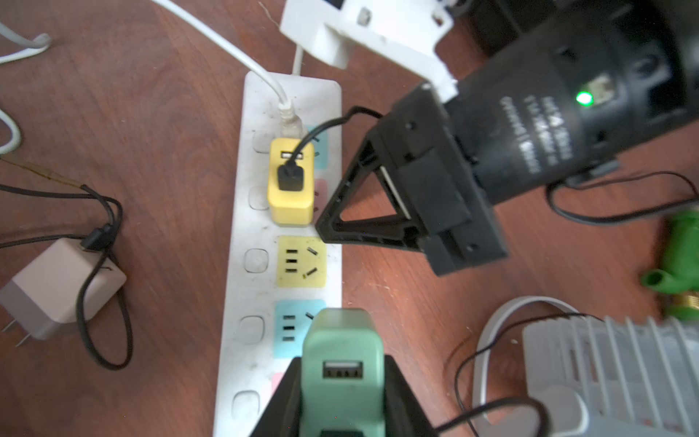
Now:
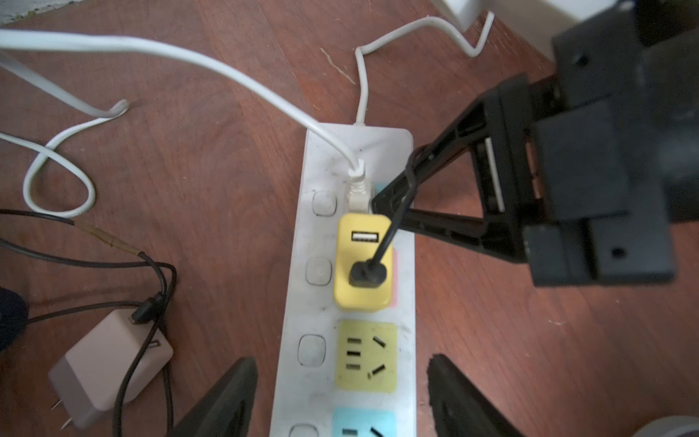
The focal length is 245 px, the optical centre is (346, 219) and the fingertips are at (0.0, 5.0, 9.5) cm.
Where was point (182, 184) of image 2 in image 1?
[121, 126]
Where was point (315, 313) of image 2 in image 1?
[258, 231]
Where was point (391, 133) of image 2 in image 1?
[322, 85]
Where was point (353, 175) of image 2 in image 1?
[282, 108]
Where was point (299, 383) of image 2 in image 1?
[246, 286]
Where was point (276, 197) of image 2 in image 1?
[220, 142]
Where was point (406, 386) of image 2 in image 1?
[333, 282]
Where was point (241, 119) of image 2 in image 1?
[180, 66]
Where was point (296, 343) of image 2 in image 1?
[243, 256]
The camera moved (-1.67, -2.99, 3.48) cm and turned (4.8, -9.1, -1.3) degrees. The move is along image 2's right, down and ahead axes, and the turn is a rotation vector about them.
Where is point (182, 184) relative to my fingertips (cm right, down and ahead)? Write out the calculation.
Same point in image 1: (121, 126)
Lens distortion: small, but non-square pixels can throw off triangulation
Depth by eye ≈ 19.7 cm
Right of the camera = (x - centre x) · depth / focal length = (182 - 346) · 19.7 / 245 = -13.2 cm
Down from the camera = (y - centre y) · depth / focal length = (184 - 219) · 19.7 / 245 = -2.8 cm
From the fingertips = (right, down, depth) - fingertips = (-13.2, -2.8, 19.7) - (0.0, 5.0, 9.5) = (-13.2, -7.8, 10.2) cm
Between the fingers? no
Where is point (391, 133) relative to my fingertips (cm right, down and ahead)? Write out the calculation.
Same point in image 1: (322, 85)
Lens distortion: small
Without the rotation = (322, 85) rotated by (-4.8, 9.1, 1.3) degrees = (364, 111)
Parallax in x = 364 - 391 = -27 px
Pixels from centre = 364 - 346 = 18 px
Depth = (focal length · move right - pixels from centre · move ahead) / parallax = (245 · (-1.67) - 18 · 3.48) / (-27) = (-409.15 - 62.64) / (-27) = -471.79 / (-27) = 17.5 cm
Right of the camera ≈ 3.2 cm
Down from the camera ≈ -5.7 cm
From the fingertips = (right, down, depth) - fingertips = (3.2, -5.7, 17.5) - (0.0, 5.0, 9.5) = (3.2, -10.7, 8.0) cm
Between the fingers? no
